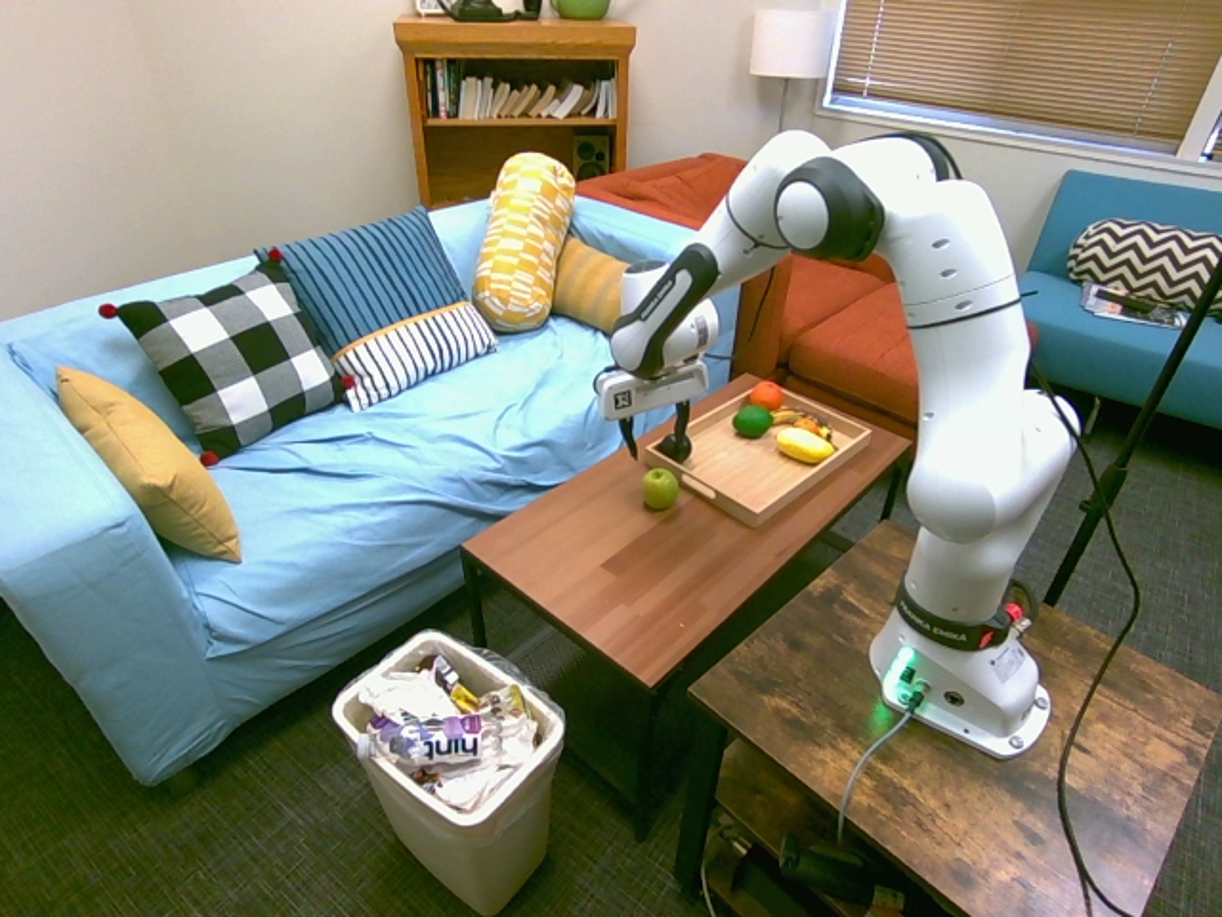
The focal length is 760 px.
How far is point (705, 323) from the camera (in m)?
1.15
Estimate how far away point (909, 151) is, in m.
0.81
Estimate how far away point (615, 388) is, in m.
1.28
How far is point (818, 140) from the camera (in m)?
0.88
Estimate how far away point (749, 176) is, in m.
0.91
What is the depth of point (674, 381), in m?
1.32
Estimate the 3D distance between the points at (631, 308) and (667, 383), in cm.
16.4
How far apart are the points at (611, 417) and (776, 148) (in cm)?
54.7
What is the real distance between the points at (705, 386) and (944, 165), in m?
0.58
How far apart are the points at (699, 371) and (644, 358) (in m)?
0.24
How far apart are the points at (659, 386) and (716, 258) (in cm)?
36.7
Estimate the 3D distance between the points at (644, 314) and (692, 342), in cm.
10.8
